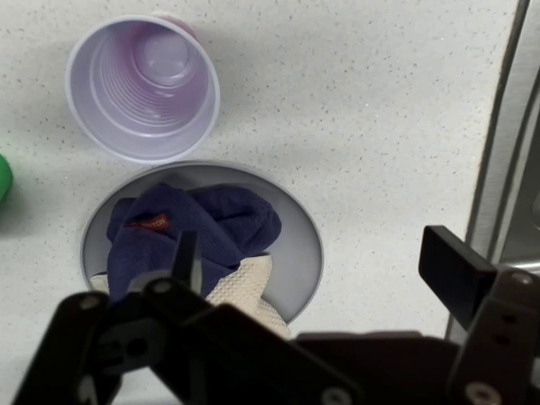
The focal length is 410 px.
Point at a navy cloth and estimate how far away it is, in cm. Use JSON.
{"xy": [223, 211], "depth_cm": 39.3}
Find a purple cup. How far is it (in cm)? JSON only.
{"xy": [141, 76], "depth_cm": 35.5}
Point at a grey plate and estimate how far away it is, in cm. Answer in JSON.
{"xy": [296, 249], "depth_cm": 45.2}
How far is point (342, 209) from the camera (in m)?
0.437
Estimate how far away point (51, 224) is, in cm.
43.7
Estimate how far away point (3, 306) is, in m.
0.497
